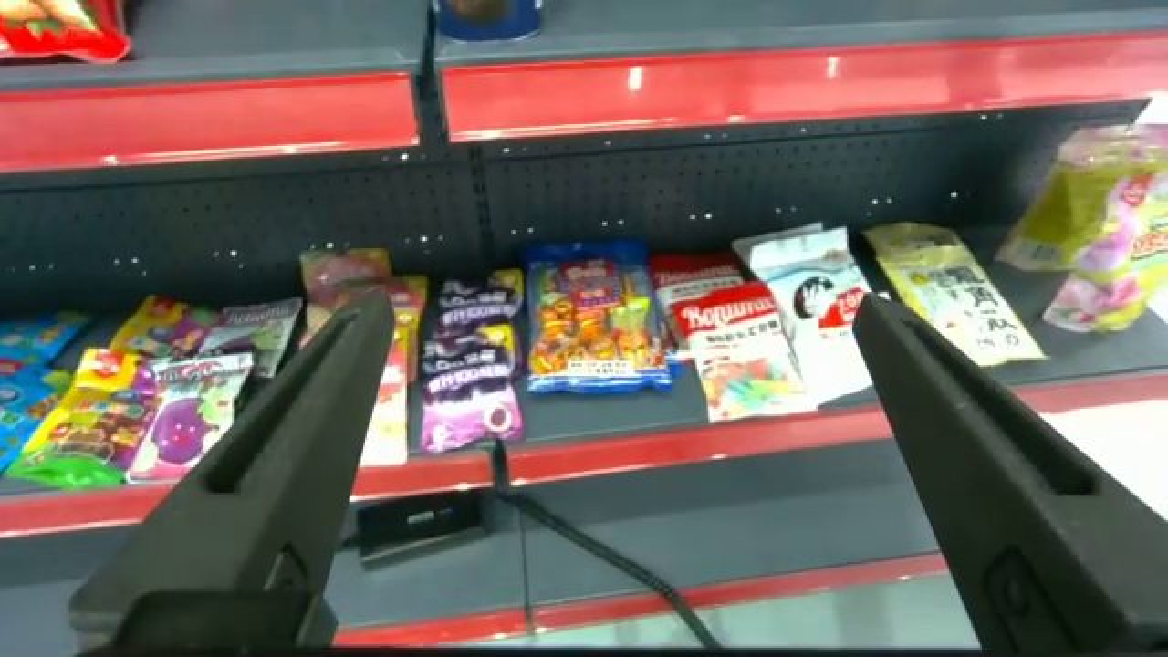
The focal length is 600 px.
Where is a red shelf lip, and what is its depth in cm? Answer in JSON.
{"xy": [544, 99], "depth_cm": 34.3}
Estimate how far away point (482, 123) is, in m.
0.344
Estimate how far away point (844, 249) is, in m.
0.780
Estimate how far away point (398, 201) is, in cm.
73.9
